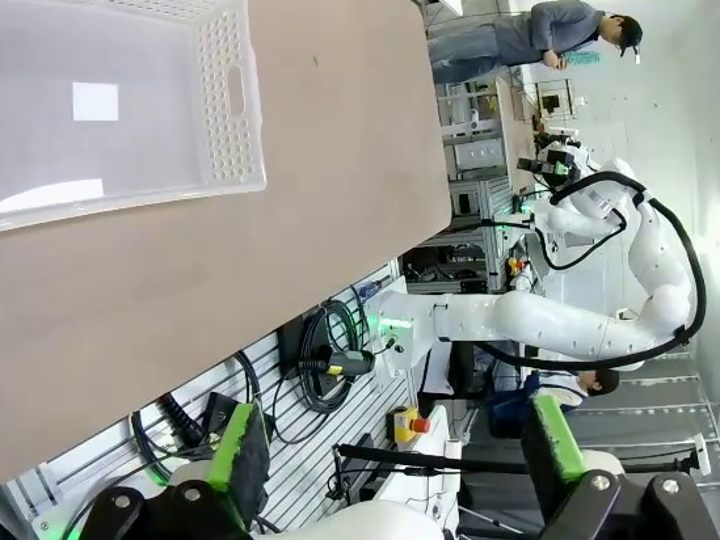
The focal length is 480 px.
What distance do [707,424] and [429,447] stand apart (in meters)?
3.629

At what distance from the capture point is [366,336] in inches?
42.51

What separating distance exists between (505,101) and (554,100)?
2.536 ft

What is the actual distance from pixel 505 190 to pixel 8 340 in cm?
271.4

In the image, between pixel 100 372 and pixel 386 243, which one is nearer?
pixel 100 372

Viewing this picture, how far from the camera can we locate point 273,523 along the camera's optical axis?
0.818 meters

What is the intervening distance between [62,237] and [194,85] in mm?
237

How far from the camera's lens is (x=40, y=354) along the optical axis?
32.4cm

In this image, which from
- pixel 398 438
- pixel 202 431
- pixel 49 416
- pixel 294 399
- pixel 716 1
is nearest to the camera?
pixel 49 416

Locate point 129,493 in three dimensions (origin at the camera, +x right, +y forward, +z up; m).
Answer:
(-0.053, 0.091, -0.051)

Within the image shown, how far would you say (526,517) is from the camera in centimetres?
273.1

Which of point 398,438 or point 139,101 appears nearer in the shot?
point 139,101

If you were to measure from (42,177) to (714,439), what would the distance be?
4.523m

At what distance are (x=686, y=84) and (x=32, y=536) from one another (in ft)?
17.890

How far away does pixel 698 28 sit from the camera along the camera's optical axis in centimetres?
312.8

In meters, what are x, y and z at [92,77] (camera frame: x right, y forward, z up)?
(-0.251, 0.372, 0.179)

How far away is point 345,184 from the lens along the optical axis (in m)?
0.885

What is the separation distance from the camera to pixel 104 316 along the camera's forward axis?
1.290ft

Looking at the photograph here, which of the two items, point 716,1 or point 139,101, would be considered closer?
point 139,101

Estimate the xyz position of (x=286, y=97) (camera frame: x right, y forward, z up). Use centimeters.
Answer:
(-11.6, 70.4, 26.8)

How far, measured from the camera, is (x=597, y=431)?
144.29 inches

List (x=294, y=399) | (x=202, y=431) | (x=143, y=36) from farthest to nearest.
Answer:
(x=294, y=399) → (x=202, y=431) → (x=143, y=36)

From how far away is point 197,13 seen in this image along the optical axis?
0.463 metres
